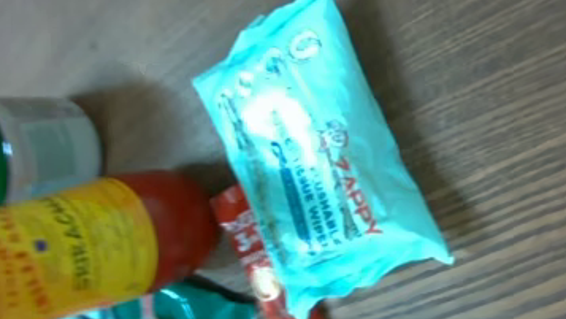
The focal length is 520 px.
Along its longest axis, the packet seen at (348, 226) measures 11.9 centimeters.
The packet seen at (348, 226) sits 19.2 centimeters from the camera.
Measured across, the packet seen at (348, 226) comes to 6.6 centimeters.
